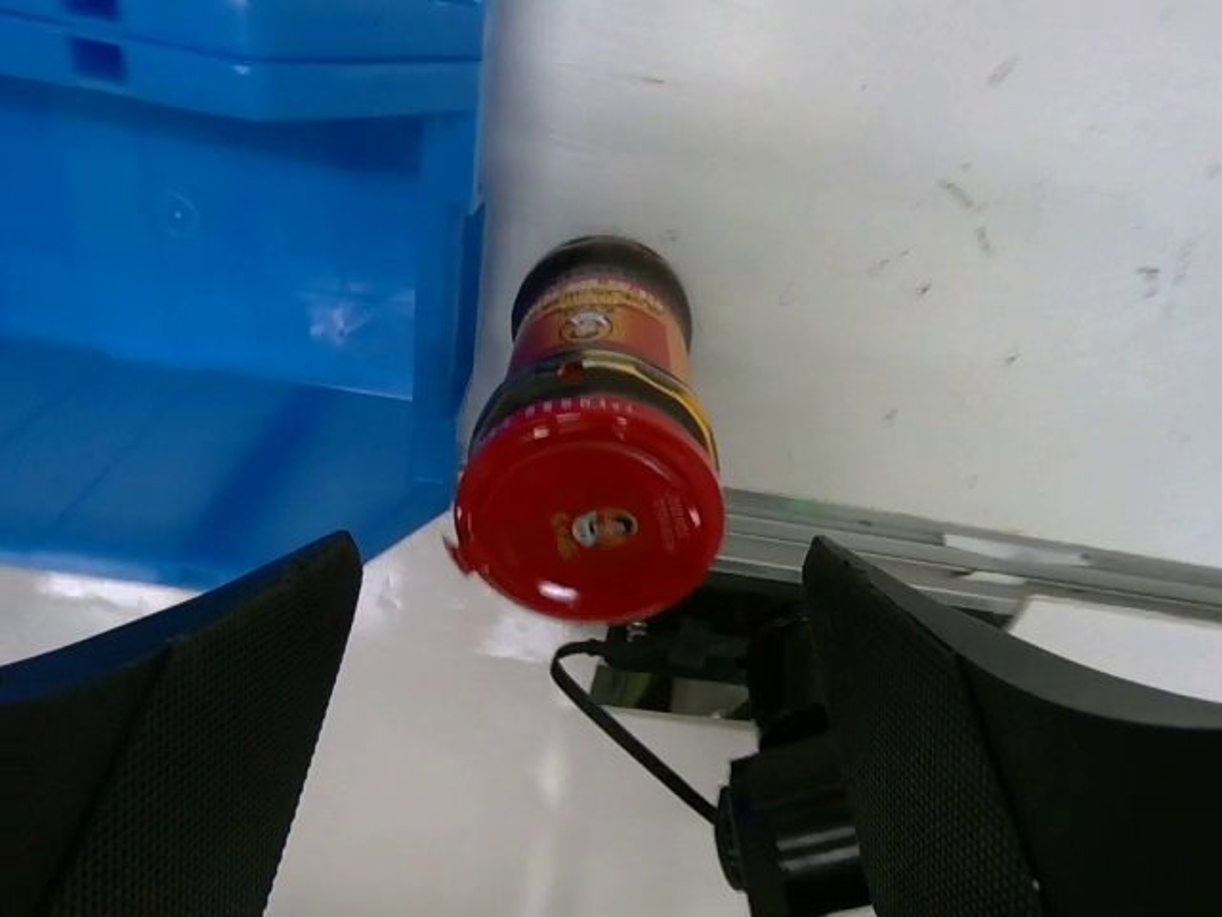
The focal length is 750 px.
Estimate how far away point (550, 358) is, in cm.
19.4
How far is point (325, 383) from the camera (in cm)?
31.0
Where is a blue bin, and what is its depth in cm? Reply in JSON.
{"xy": [239, 268], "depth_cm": 28.2}
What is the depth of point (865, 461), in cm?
33.2
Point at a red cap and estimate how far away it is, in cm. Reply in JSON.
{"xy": [587, 505], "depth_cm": 17.6}
